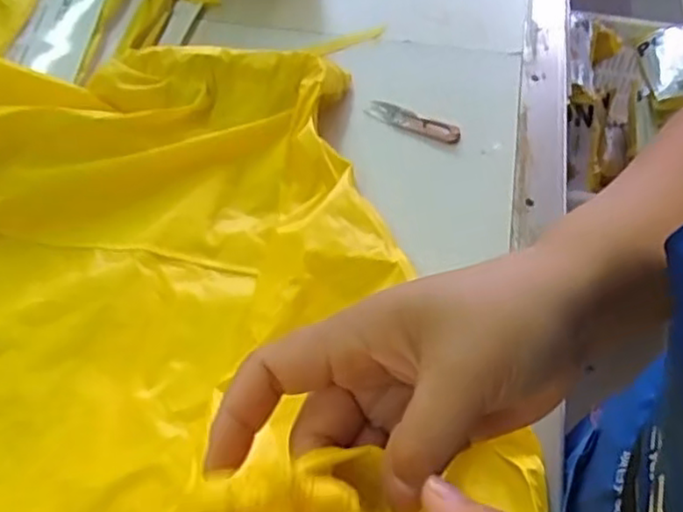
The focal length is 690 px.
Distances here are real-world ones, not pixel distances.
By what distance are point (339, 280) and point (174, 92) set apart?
0.271 metres

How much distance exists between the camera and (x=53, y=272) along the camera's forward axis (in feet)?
1.919

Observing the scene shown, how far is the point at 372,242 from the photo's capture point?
578mm

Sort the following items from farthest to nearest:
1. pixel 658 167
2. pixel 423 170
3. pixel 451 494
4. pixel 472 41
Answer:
1. pixel 472 41
2. pixel 423 170
3. pixel 658 167
4. pixel 451 494

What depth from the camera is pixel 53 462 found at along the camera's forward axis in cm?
49.1

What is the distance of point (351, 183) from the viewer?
0.619 metres

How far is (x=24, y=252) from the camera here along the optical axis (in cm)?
60.4

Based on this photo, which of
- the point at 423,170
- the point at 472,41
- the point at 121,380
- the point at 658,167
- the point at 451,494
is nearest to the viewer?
the point at 451,494

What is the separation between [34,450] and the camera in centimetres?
50.0

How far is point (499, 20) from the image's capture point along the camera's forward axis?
0.845m

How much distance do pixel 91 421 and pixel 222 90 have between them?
34.1 cm

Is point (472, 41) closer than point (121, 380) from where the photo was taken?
No

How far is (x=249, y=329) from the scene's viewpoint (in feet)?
1.706

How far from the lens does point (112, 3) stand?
29.71 inches

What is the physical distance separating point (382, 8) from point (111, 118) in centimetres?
36.5

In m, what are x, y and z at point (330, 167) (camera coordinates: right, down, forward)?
(-0.007, -0.080, 0.635)

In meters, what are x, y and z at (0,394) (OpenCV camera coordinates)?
(-0.243, 0.102, 0.528)

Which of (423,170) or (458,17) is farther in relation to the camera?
(458,17)

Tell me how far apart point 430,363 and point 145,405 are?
348 millimetres

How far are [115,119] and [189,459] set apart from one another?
0.314 meters

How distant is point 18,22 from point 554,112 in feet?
1.786

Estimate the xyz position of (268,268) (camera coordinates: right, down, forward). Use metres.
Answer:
(-0.055, 0.011, 0.560)

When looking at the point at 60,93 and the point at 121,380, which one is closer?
the point at 121,380
